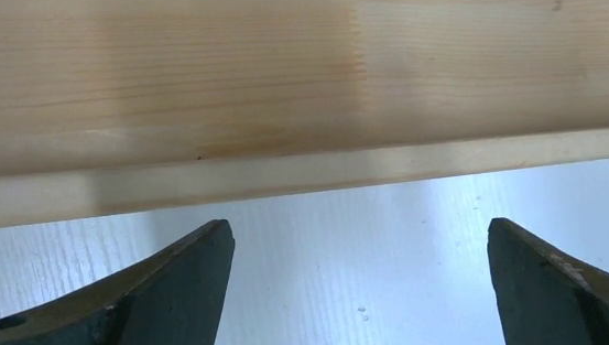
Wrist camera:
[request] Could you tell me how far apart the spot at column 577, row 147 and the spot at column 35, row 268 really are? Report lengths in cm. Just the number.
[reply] 25.2
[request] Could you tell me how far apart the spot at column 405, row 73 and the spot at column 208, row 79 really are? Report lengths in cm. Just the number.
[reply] 10.3
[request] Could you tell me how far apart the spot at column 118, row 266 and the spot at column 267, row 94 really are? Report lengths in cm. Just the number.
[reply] 10.2
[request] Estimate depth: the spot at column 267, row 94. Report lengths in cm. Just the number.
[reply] 23.6
